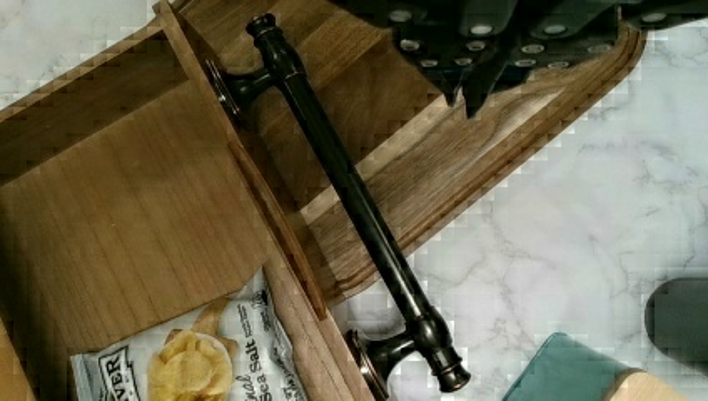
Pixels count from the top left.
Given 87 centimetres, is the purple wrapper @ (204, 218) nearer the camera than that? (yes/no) Not in the image.
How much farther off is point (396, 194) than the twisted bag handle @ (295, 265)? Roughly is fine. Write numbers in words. No twisted bag handle in this image.
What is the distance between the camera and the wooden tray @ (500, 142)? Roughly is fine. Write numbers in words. Forty-four centimetres.
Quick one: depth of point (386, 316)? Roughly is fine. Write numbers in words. Forty-five centimetres.
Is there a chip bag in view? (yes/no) Yes.
